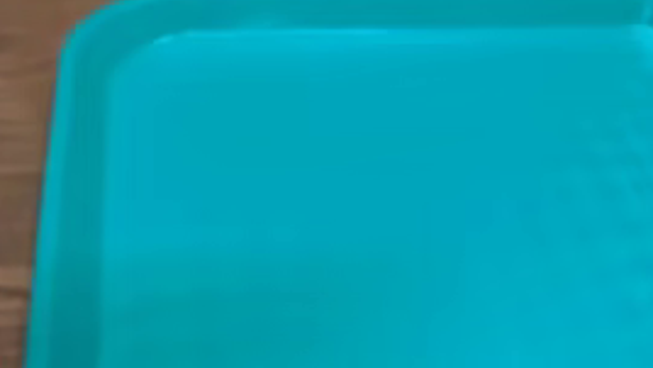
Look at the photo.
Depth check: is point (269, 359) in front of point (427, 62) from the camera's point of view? yes
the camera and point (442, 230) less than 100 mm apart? no
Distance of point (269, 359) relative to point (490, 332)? 69 mm
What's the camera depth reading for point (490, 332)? 250 mm
